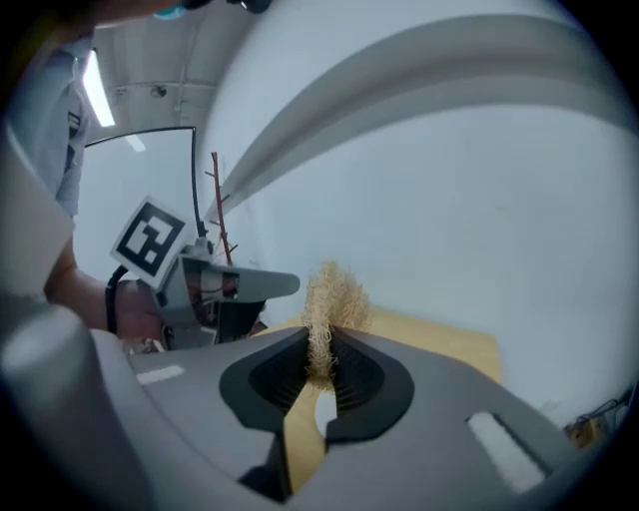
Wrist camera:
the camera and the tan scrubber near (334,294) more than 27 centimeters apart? nope
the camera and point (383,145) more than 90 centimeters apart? nope
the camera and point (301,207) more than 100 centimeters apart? nope
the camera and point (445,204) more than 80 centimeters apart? nope
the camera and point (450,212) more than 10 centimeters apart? yep
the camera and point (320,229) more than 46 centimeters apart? yep
